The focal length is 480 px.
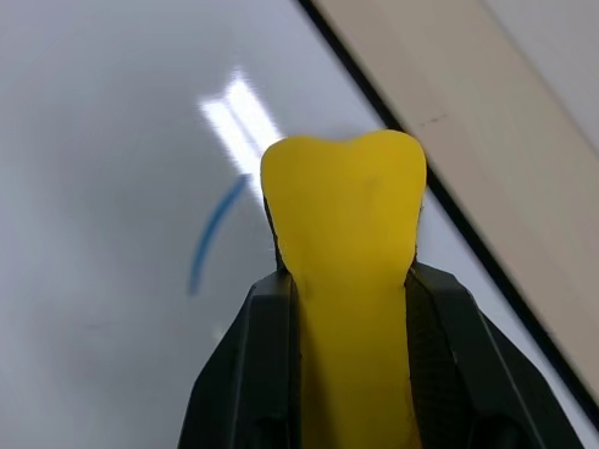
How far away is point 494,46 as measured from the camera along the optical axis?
13.2cm

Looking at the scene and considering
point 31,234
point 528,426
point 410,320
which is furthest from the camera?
point 31,234

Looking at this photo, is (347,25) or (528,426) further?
(347,25)

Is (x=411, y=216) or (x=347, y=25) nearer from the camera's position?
(x=411, y=216)

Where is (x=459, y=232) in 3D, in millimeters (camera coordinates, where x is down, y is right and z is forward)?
(2, 41, 122)

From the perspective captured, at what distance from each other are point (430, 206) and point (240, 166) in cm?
5.0

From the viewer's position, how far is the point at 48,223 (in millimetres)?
125

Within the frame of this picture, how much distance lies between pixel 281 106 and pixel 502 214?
6.3 centimetres

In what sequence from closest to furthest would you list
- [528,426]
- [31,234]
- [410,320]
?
[528,426], [410,320], [31,234]

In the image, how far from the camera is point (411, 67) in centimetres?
13.0

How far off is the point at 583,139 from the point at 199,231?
10.6 centimetres

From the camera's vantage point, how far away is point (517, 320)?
0.117 meters

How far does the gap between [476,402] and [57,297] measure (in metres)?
0.105

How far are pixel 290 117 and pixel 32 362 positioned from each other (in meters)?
0.091

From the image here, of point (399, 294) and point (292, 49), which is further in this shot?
point (292, 49)

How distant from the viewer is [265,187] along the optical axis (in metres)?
0.097

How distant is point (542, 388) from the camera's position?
0.064 metres

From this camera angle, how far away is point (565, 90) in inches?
5.22

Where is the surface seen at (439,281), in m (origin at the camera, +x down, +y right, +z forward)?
(0.010, 0.025, 0.085)

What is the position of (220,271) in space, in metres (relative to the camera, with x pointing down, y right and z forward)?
(0.012, -0.020, 0.122)

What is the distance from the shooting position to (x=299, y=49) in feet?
0.416

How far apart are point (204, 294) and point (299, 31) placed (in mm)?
73

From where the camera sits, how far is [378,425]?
0.089 metres
